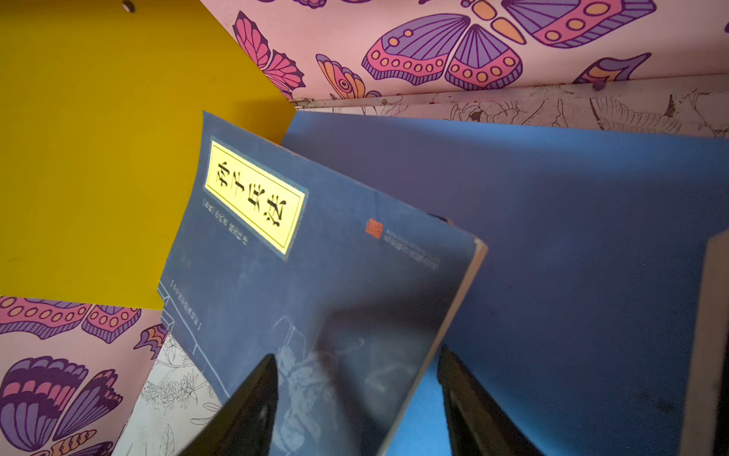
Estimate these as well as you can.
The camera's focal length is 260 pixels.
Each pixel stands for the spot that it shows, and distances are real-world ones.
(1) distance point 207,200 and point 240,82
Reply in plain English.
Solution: The vector from point 207,200 to point 240,82 has a length of 9.6 cm.
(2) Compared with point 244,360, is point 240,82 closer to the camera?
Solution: No.
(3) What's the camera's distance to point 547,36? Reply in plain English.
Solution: In this image, the depth of point 547,36 is roughly 27.2 cm.
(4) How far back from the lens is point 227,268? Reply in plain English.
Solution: Point 227,268 sits 16.2 cm from the camera.
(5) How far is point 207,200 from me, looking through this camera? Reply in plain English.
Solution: The camera depth at point 207,200 is 18.4 cm.
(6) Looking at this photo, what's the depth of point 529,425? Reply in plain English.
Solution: The distance between the lens and point 529,425 is 10.7 cm.
